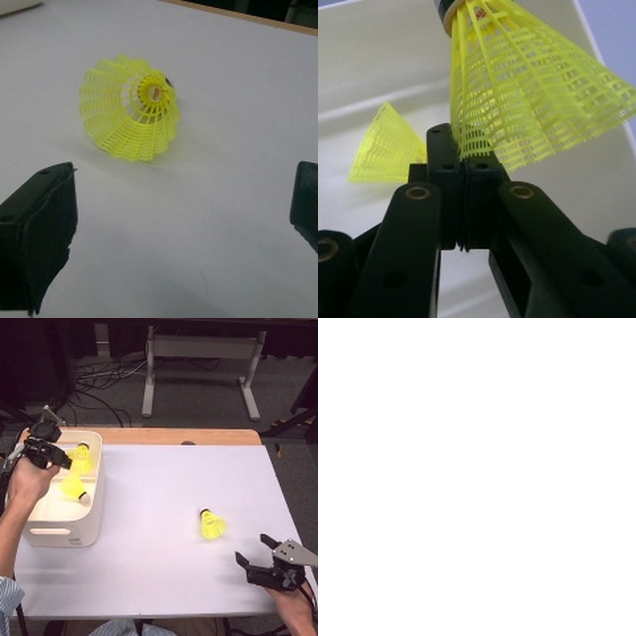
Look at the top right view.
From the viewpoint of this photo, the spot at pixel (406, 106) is 9 inches away.
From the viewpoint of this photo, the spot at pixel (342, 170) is 9 inches away.
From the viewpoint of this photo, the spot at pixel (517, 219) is 3 inches away.
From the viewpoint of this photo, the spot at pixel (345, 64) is 8 inches away.
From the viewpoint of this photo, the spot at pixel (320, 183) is 8 inches away.
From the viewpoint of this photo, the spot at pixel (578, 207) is 11 inches away.
